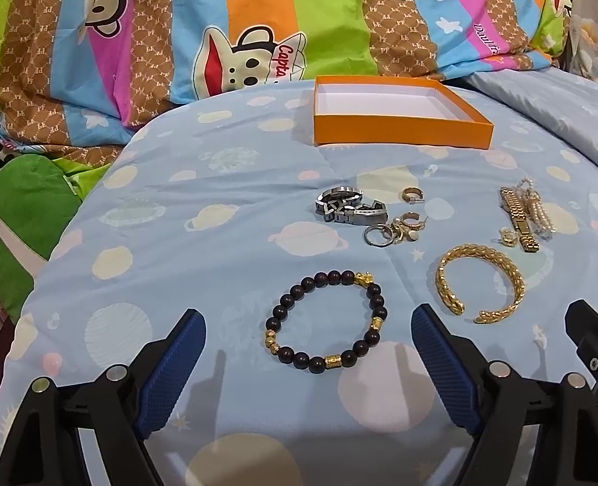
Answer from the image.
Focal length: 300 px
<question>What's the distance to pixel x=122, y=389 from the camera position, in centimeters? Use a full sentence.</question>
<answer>In camera coordinates, pixel x=122, y=389 has a depth of 6.6cm.</answer>
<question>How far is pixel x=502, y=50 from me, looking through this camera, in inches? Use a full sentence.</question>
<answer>From the lens, pixel x=502, y=50 is about 19.3in away.</answer>
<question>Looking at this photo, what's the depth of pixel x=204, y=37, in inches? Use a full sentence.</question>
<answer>Measured from the camera, pixel x=204, y=37 is 17.0in away.</answer>
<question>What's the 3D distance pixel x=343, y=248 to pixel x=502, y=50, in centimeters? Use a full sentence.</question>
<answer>Pixel x=502, y=50 lies at a distance from pixel x=343, y=248 of about 71.6cm.</answer>
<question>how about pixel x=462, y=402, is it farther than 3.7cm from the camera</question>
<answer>Yep.</answer>
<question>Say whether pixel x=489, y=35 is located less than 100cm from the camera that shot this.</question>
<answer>Yep.</answer>
